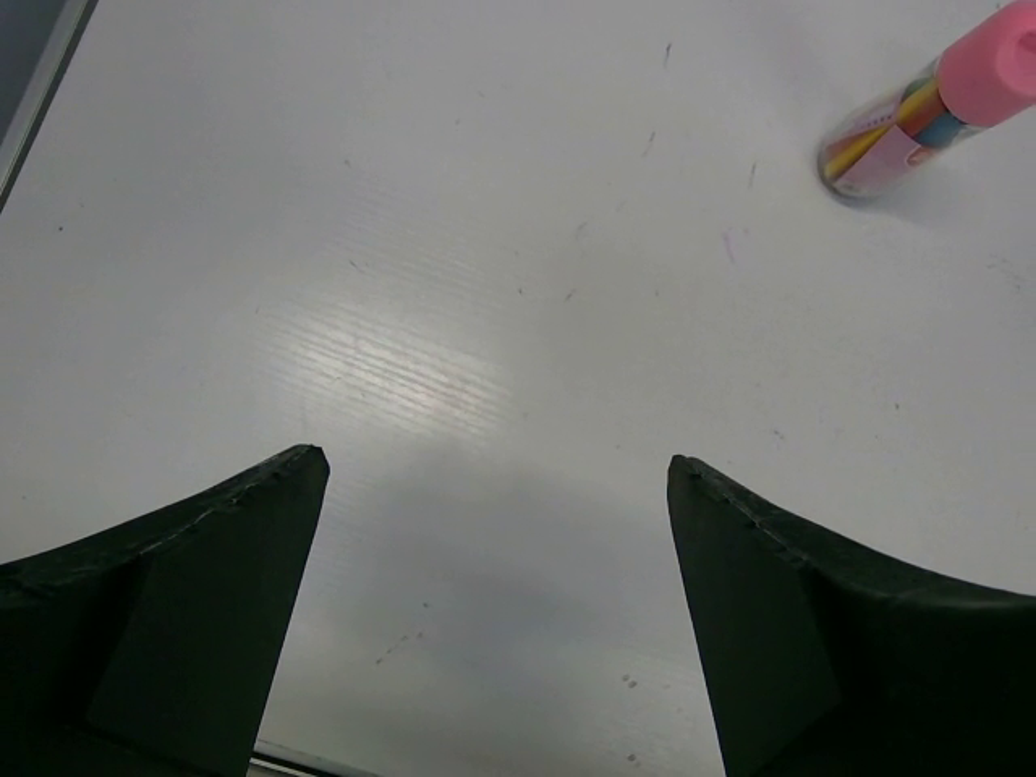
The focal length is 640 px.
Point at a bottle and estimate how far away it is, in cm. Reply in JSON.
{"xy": [980, 81], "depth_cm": 26.6}
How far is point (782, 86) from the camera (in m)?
0.38
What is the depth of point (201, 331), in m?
0.33
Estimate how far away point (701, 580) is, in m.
0.12
